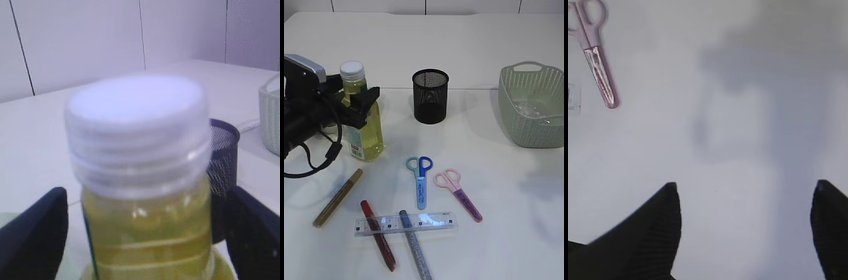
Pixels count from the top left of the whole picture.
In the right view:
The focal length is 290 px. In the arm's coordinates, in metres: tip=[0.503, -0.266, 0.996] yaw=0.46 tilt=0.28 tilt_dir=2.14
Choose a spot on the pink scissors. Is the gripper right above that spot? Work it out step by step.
Pink scissors: pixel (591, 55)
Where the gripper would land: (747, 124)
Error right in the image ~ -0.169 m
Error up in the image ~ 0.076 m
Image right, in the arm's axes = (cos(yaw), sin(yaw)) = (cos(0.46), sin(0.46)) = (0.896, 0.444)
Image up, in the arm's axes = (-sin(yaw), cos(yaw)) = (-0.444, 0.896)
Move = error right * image right + error up * image up = -0.169 * (0.896, 0.444) + 0.076 * (-0.444, 0.896) = (-0.185, -0.007) m
Goal = tip + move = (0.503, -0.266) + (-0.185, -0.007) = (0.318, -0.273) m
Length of the move = sqrt((-0.185)**2 + (-0.007)**2) = 0.185 m
Lined up (within 0.02 m)? 0.185 >= 0.02, so no
